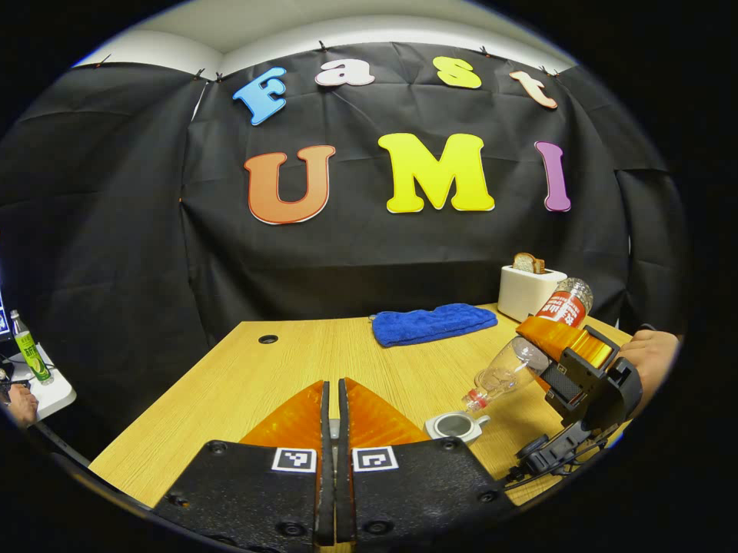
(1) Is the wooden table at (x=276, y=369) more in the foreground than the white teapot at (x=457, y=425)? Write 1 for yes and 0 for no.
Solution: 0
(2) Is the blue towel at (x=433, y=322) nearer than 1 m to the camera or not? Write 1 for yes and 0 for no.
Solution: 1
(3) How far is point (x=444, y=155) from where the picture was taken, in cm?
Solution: Around 64.8 cm.
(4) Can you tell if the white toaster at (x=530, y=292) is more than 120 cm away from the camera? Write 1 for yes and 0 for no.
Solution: 0
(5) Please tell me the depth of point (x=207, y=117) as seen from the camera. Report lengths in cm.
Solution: Around 60.7 cm.
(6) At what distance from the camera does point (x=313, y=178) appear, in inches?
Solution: Around 26.9 in.
